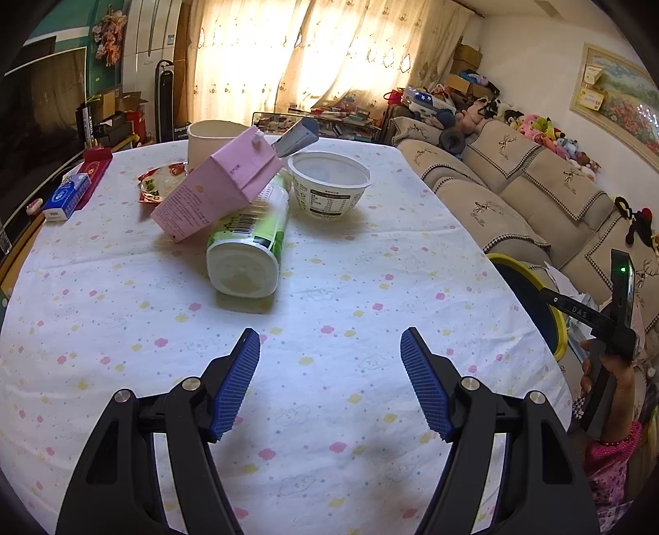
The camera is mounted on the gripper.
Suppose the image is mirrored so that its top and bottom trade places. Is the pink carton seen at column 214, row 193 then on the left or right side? Left
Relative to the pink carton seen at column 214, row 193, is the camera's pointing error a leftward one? No
